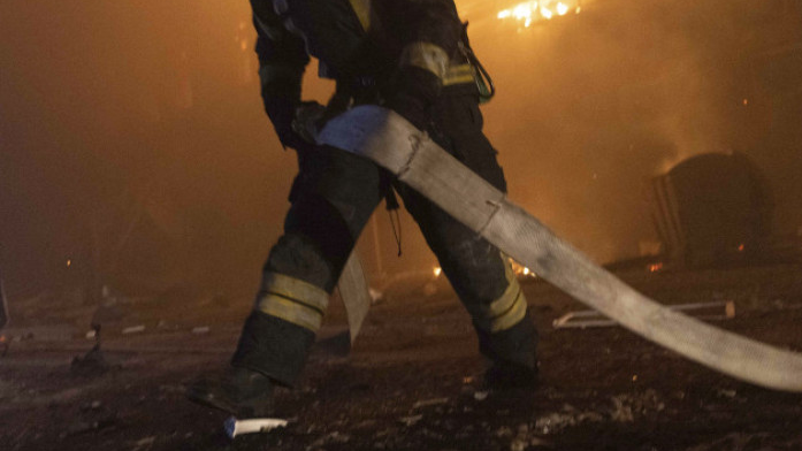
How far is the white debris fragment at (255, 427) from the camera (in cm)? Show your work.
Endpoints: (224, 433), (287, 420)
True size: about 18.5 cm
Size in the image = sqrt((287 - 224)^2 + (433 - 420)^2) = 64 px
Focal length: about 740 px
Distance from the camera = focal length * true size / size in the image = 740 * 18.5 / 64 = 213.9 cm
